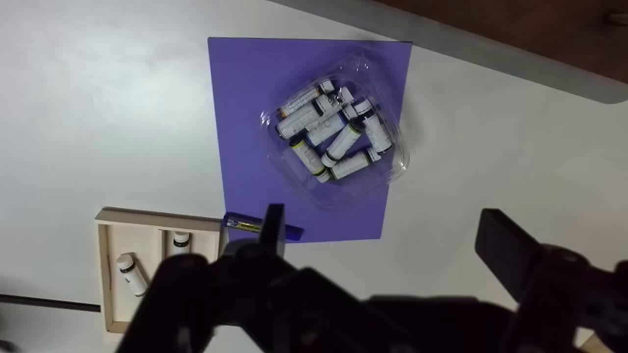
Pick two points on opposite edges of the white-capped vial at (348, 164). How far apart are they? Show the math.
Real span ~ 7.2 cm
Edge pixels: (331, 173), (376, 152)
Apparent span = sqrt((376 - 331)**2 + (173 - 152)**2) = 50 px
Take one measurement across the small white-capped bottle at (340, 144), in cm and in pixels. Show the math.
Real span ~ 8.0 cm
Edge pixels: (324, 164), (360, 121)
Apparent span = sqrt((360 - 324)**2 + (164 - 121)**2) = 56 px
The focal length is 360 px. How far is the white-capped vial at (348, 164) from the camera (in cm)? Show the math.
Depth = focal length * real span / apparent span = 360 * 7.2 / 50 = 51.8 cm
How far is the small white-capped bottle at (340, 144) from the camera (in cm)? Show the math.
Depth = focal length * real span / apparent span = 360 * 8.0 / 56 = 51.4 cm
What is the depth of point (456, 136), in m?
0.551
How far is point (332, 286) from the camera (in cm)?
9.2
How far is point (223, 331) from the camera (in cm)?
70.2
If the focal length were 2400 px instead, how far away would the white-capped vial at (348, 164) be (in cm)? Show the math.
Depth = focal length * real span / apparent span = 2400 * 7.2 / 50 = 345.6 cm
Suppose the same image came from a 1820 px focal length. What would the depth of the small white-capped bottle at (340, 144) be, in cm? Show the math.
Depth = focal length * real span / apparent span = 1820 * 8.0 / 56 = 260.0 cm
